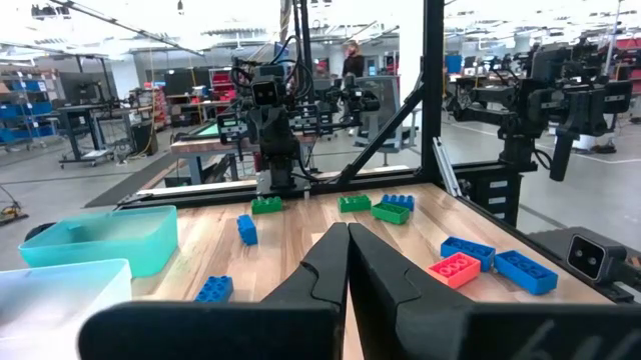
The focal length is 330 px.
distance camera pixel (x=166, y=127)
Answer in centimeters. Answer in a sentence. In this image, the depth of pixel (x=166, y=127) is roughly 499 cm.
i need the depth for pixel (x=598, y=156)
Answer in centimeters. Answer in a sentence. Pixel (x=598, y=156) appears at a camera distance of 406 cm.
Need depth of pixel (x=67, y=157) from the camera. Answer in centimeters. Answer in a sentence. Measured from the camera, pixel (x=67, y=157) is 514 cm away.
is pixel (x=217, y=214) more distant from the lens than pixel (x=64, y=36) nope
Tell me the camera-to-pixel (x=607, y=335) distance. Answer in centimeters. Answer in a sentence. The range from the camera to pixel (x=607, y=335) is 4 cm.
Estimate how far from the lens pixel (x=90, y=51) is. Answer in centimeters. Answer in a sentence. The range from the camera to pixel (x=90, y=51) is 446 cm.
